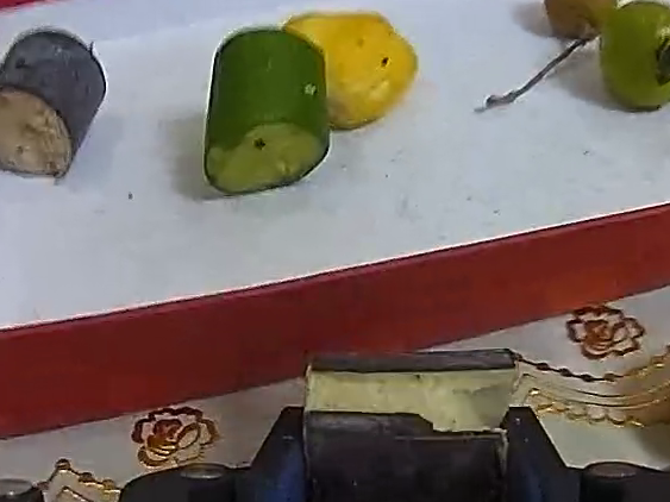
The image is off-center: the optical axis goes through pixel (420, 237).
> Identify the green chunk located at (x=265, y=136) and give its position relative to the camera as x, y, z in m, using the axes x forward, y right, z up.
(0.226, -0.036, 0.020)
